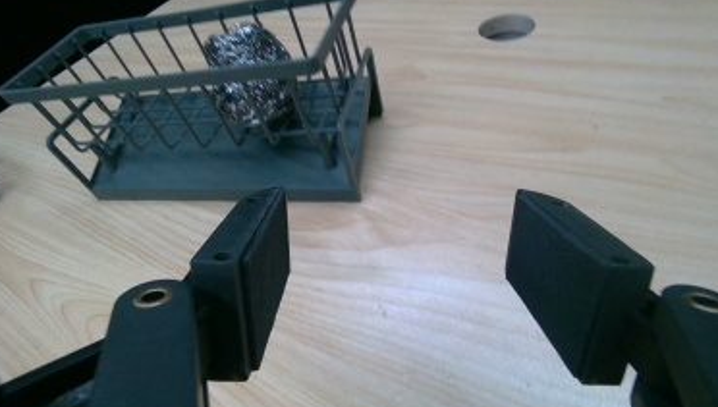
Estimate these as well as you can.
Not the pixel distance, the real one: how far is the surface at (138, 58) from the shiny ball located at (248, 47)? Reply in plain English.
The surface at (138, 58) and the shiny ball located at (248, 47) are 37.5 cm apart.
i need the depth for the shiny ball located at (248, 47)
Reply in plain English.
As far as I can tell, the shiny ball located at (248, 47) is 23.9 cm from the camera.
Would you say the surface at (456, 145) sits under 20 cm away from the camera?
No.
